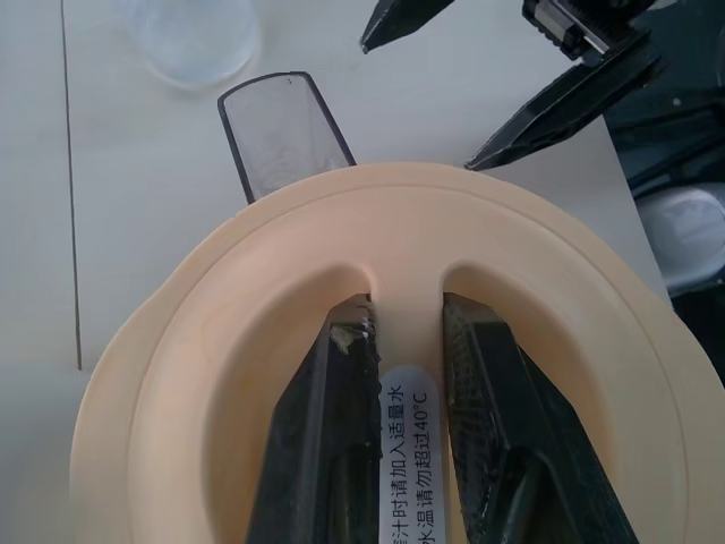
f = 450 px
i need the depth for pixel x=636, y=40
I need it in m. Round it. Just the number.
0.16
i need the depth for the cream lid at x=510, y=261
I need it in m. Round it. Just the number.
0.10
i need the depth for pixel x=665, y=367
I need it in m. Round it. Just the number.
0.09
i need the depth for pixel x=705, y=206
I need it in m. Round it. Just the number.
0.38
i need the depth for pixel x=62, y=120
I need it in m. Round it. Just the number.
0.31
